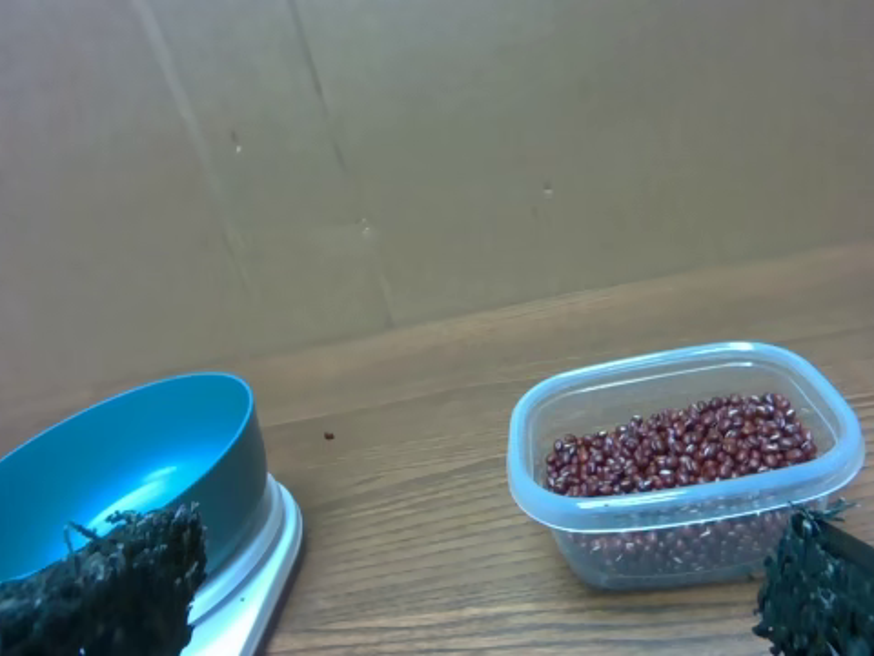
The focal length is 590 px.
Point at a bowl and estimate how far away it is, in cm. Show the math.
Location: (676, 536)
Edges: (514, 496), (861, 438)
Size in the image = √((861 − 514)² + (496 − 438)²) = 352 px
Physical size ≈ 15.0 cm
Distance = focal length × physical size ÷ size in the image = 590 × 15.0 ÷ 352 = 25.1 cm
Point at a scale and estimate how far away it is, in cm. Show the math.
Location: (239, 593)
Edges: (222, 563), (283, 589)
Size in the image = √((283 − 222)² + (589 − 563)²) = 66 px
Physical size ≈ 3.6 cm
Distance = focal length × physical size ÷ size in the image = 590 × 3.6 ÷ 66 = 32.2 cm
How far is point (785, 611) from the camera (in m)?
0.090
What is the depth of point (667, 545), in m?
0.258
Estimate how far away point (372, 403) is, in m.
0.514
